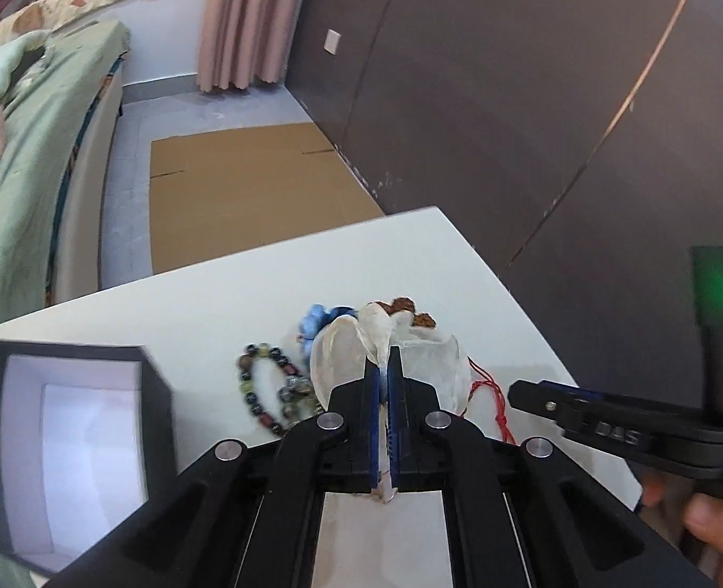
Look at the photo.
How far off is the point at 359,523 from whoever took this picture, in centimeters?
15.2 centimeters
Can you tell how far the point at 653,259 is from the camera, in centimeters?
38.7 centimeters
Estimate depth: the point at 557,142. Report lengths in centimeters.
48.6 centimeters
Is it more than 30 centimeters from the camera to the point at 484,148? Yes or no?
Yes
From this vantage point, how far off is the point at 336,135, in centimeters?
113.0 centimeters
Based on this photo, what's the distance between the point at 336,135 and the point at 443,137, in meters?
0.547 meters
